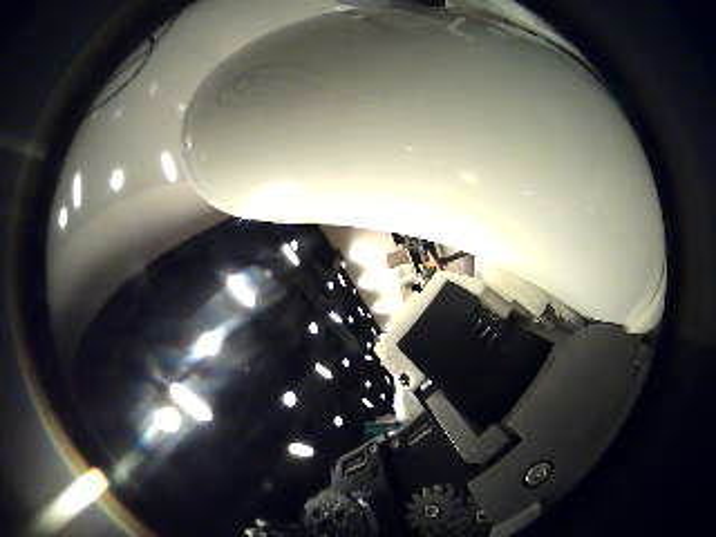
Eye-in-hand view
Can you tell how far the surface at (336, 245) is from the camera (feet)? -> About 20.6 ft.
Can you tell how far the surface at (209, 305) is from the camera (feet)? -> About 6.8 ft.
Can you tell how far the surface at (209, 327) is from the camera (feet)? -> About 6.4 ft.
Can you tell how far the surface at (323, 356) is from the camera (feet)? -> About 13.0 ft.
